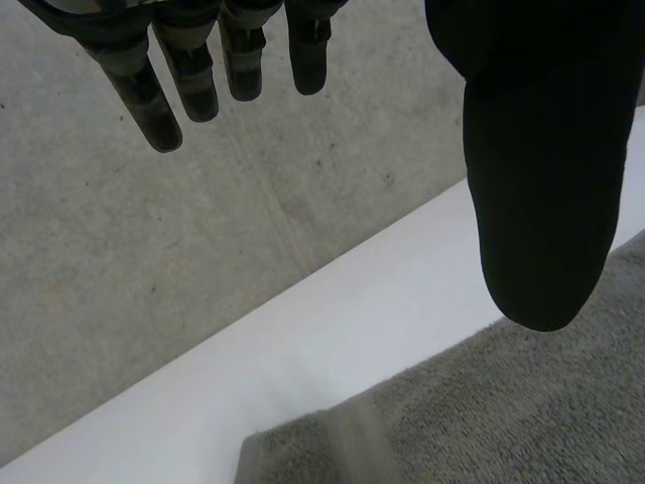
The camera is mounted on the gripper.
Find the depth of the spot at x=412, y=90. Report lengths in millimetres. I'd say 711 mm.
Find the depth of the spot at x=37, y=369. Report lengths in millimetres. I'd say 487 mm.
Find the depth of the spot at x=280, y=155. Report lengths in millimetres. I'd say 609 mm.
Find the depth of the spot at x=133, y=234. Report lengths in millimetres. I'd say 526 mm.
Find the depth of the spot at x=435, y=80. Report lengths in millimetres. I'd say 734 mm.
